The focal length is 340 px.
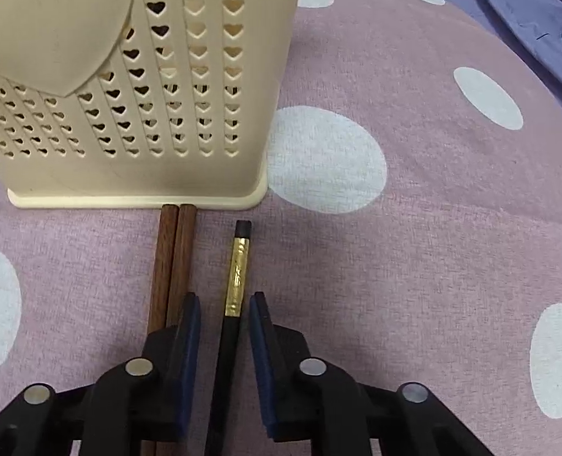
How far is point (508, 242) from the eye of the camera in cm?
16.4

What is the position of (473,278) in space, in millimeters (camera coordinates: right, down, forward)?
(99, 26, 151)

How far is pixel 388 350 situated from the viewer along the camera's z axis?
0.131m

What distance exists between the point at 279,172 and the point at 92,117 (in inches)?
3.61

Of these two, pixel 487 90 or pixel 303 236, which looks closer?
pixel 303 236

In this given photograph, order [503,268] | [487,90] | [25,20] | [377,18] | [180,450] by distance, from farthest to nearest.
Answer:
[377,18]
[487,90]
[503,268]
[180,450]
[25,20]

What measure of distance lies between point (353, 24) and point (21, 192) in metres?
0.267

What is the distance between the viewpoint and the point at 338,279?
0.463 feet

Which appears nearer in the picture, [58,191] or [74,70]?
[74,70]

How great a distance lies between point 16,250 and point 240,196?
0.363ft

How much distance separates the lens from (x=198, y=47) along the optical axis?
0.075 meters

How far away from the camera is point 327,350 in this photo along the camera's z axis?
128mm

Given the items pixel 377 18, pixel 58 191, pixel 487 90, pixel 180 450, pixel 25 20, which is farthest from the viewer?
pixel 377 18

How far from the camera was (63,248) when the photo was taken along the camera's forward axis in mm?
128

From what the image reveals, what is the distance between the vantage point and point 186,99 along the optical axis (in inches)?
3.64

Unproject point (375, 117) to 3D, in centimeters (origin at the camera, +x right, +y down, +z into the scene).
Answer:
(5.8, -6.4, 18.9)

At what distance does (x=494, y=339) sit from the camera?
0.138 metres

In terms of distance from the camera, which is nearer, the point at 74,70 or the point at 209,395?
the point at 74,70

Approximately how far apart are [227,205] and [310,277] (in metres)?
0.047

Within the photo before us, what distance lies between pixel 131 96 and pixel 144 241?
69 millimetres

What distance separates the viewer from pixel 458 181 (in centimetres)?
17.7

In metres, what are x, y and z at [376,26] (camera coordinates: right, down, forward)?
(0.089, -0.169, 0.245)

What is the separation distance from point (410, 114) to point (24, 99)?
0.204 metres
